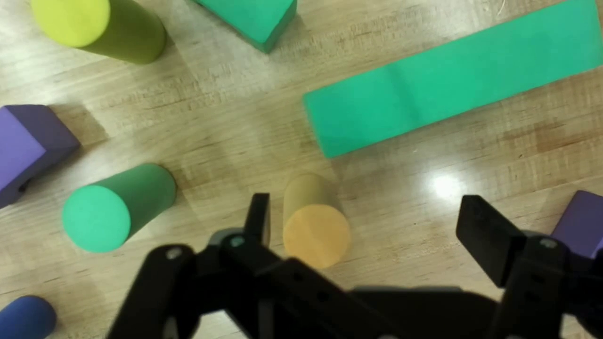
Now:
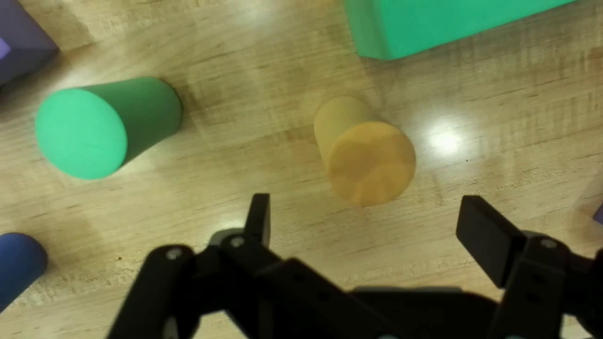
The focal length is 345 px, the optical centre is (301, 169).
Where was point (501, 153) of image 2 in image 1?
[443, 217]
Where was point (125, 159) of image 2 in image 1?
[129, 235]
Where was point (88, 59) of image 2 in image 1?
[103, 151]
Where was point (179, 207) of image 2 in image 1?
hidden
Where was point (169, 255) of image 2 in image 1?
on the gripper
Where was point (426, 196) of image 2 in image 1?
[383, 255]
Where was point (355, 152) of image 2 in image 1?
[302, 227]
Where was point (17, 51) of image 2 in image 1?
[49, 151]
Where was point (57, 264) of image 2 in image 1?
[64, 324]
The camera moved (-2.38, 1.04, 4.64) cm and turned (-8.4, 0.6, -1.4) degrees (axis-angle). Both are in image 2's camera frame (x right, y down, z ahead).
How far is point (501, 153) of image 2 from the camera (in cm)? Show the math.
Same point in image 1: (443, 217)
Lens distortion: small
Without the rotation = (443, 217) rotated by (8.4, -0.6, 1.4) degrees = (437, 169)
Shift in x = 437 - 501 = -64 px
Pixels from centre = 437 - 301 = 136 px
Depth = (focal length * move right - pixels from centre * move ahead) / shift = (345 * (-2.38) - 136 * 4.64) / (-64) = (-821.1 - 631.04) / (-64) = -1452.14 / (-64) = 22.7 cm
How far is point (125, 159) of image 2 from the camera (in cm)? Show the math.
Same point in image 1: (129, 235)
Lens distortion: small
Without the rotation = (129, 235) rotated by (8.4, -0.6, 1.4) degrees = (126, 180)
Shift in y = 180 - 159 = 21 px
Pixels from centre = 180 - 169 = 11 px
Depth = (focal length * move down - pixels from centre * move ahead) / shift = (345 * 1.04 - 11 * 4.64) / 21 = (358.8 - 51.04) / 21 = 307.76 / 21 = 14.7 cm
